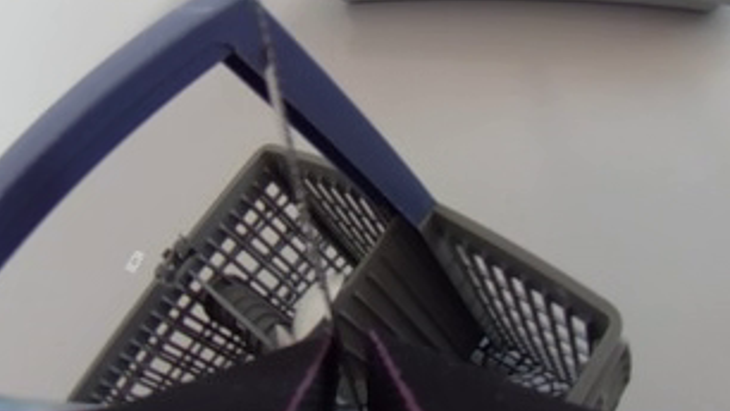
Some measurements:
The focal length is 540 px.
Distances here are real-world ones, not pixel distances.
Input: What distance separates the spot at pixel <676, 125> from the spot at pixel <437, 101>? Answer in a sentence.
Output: That's roughly 6.1 inches.
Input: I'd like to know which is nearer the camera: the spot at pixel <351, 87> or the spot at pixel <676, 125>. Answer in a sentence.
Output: The nearer one is the spot at pixel <676, 125>.
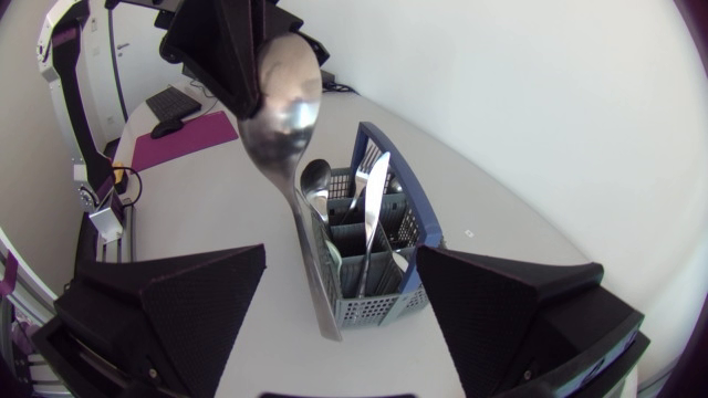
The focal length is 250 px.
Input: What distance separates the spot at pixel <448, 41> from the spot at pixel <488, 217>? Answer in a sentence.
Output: That's roughly 20.8 inches.
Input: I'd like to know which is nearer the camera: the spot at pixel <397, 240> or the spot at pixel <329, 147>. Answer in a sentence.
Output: The nearer one is the spot at pixel <397, 240>.
